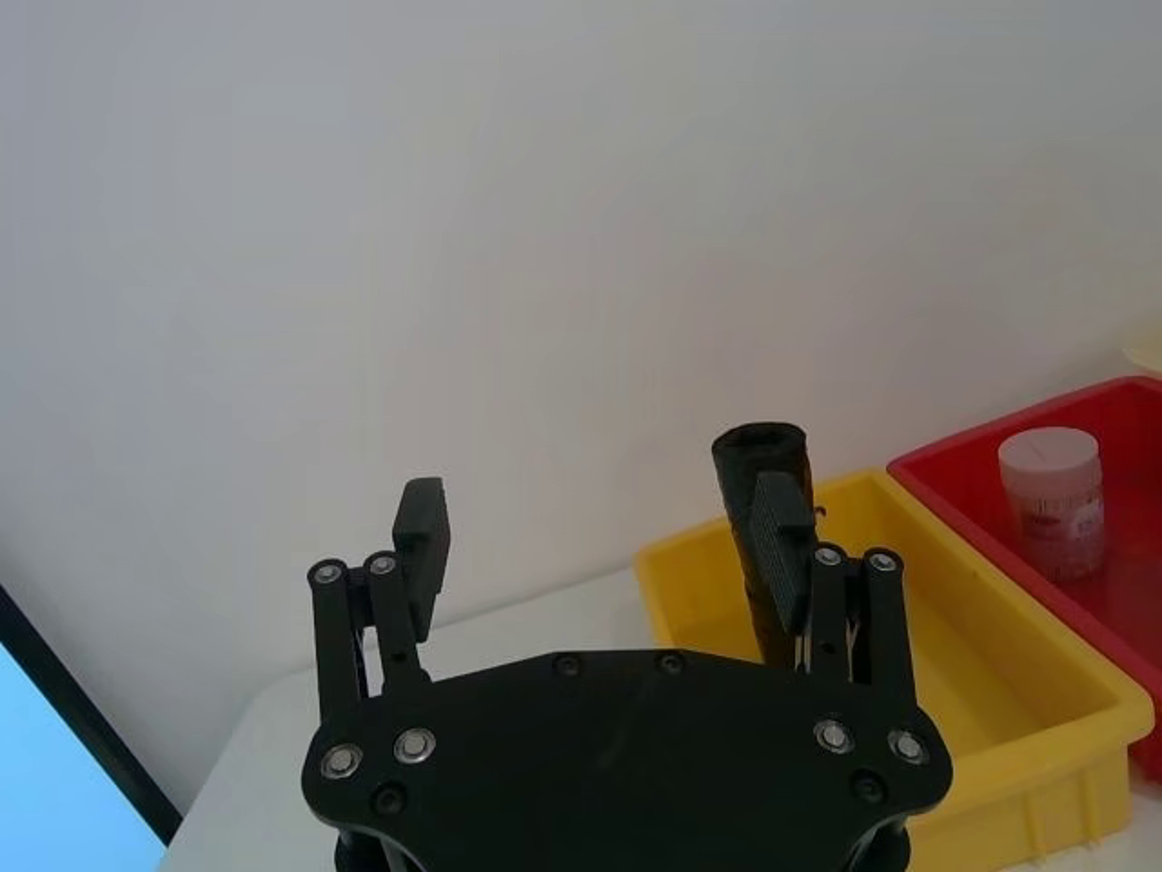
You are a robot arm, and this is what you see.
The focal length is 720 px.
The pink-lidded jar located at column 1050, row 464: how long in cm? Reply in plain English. About 9.4 centimeters.
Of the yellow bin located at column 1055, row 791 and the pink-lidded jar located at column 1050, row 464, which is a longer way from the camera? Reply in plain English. The pink-lidded jar is further away.
